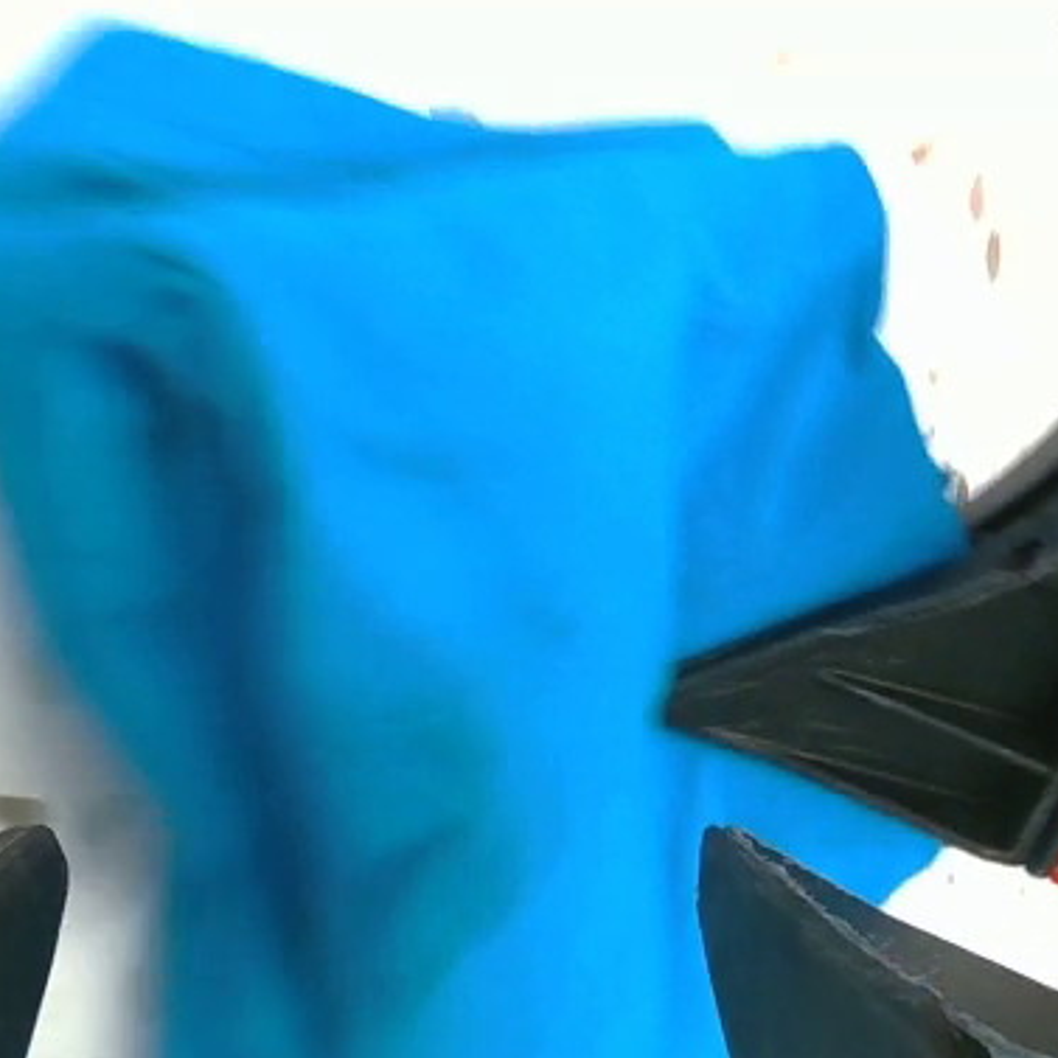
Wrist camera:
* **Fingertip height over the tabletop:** 4.9 cm.
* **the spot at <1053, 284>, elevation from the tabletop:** 0.0 cm.
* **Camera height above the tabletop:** 16.1 cm.
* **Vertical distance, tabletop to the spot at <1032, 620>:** 8.1 cm.
